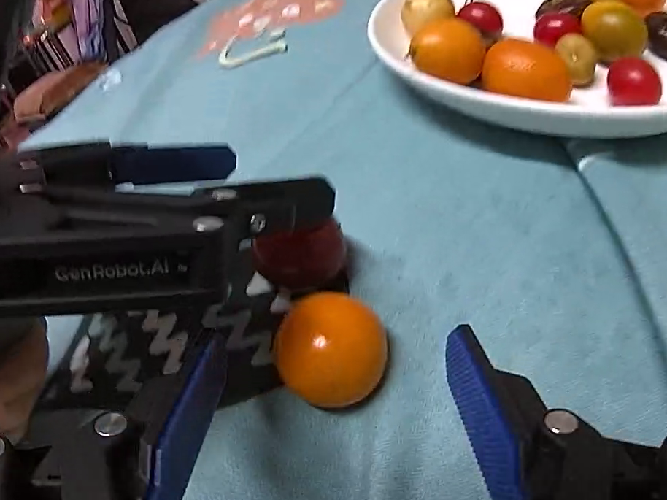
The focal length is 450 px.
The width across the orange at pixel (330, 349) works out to 37 millimetres.
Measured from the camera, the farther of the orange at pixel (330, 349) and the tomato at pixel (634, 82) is the tomato.
